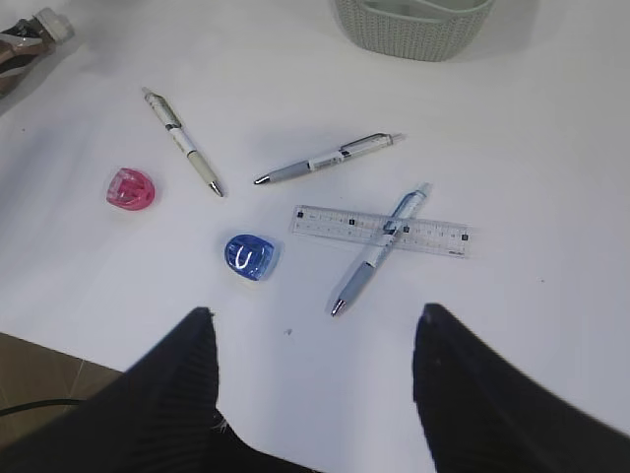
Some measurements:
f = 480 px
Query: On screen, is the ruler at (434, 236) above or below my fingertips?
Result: In the image, the ruler at (434, 236) is above the fingertips.
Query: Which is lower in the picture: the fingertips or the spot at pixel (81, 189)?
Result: The fingertips are lower in the picture.
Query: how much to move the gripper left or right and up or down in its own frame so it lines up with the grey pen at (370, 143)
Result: It's 6.2 cm right and 5.3 cm down.
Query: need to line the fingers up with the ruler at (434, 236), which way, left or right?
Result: Easy: right.
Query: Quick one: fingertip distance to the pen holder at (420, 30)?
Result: I estimate 37.5 cm.
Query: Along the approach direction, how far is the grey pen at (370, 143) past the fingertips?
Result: Approximately 34.8 cm.
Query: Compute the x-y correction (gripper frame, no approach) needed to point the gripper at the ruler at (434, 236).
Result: The gripper should go 11.3 cm right and 11.8 cm down.
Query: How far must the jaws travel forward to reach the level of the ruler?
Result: The ruler: 27.8 cm.
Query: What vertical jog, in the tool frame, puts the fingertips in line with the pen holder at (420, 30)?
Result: Shift 4.7 cm up.
